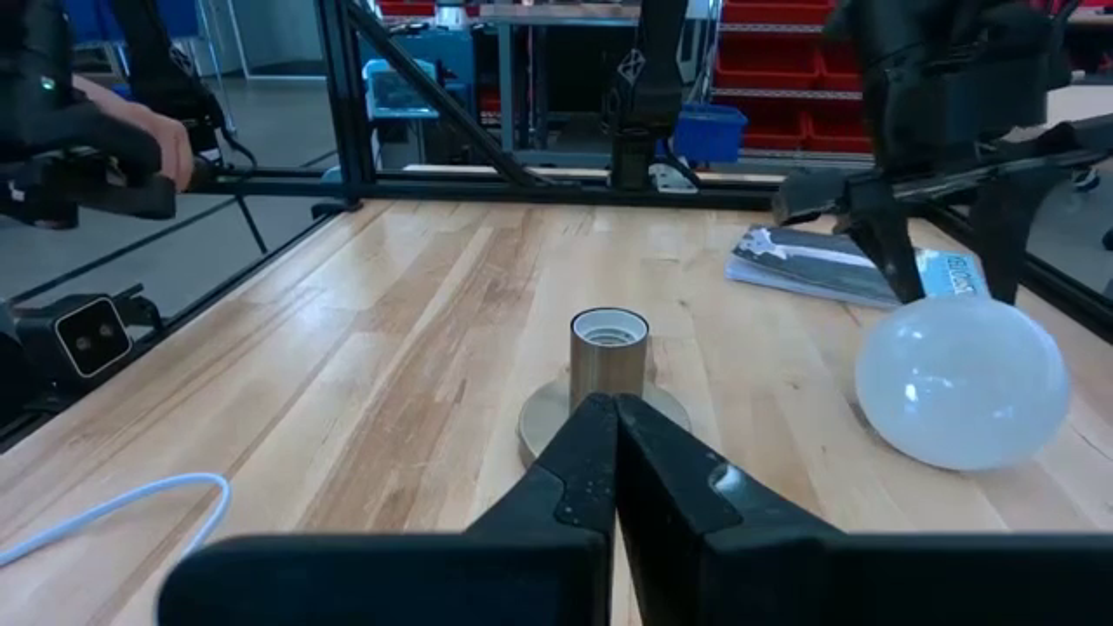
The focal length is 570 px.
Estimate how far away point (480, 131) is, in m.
0.709
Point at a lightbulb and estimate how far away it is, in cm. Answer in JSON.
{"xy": [960, 372], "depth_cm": 29.9}
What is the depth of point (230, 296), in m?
0.489
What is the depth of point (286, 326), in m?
0.444
